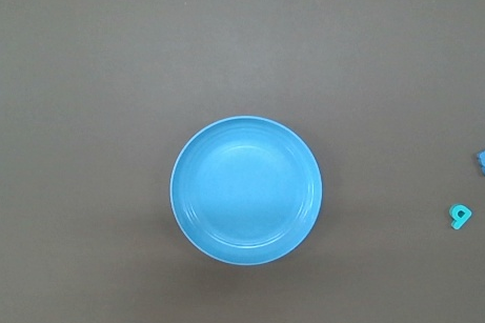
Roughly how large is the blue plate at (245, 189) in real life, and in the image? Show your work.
Real size ~ 19.5 cm
Edge pixels: (170, 190), (321, 190)
Size in pixels = 321 - 170 = 151 px
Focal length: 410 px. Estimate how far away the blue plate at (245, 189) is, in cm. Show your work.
Distance from the camera = focal length * real size / size in pixels = 410 * 19.5 / 151 = 52.9 cm
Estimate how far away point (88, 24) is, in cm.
52.4
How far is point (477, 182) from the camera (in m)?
0.549
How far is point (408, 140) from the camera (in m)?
0.542
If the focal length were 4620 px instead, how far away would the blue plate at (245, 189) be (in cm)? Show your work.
Distance from the camera = focal length * real size / size in pixels = 4620 * 19.5 / 151 = 596.6 cm
